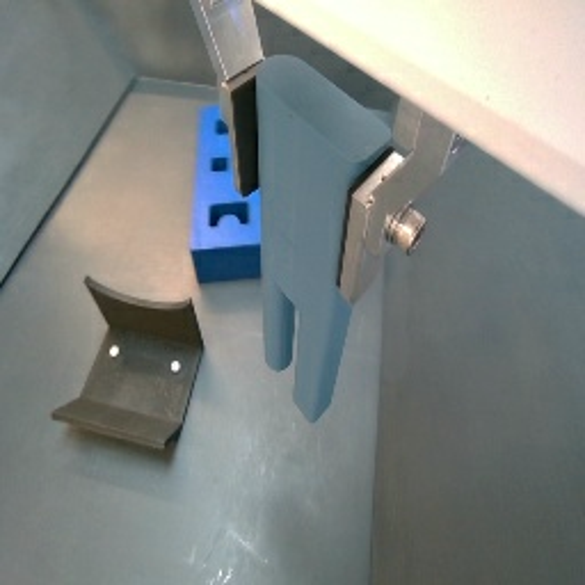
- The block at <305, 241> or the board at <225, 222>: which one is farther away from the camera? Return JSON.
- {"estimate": "board"}
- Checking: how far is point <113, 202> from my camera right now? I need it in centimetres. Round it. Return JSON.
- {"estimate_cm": 54}
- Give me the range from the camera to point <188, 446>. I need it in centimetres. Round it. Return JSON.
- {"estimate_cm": 37}
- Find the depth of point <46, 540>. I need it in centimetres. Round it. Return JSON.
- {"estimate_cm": 33}
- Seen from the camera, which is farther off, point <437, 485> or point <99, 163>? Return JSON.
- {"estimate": "point <99, 163>"}
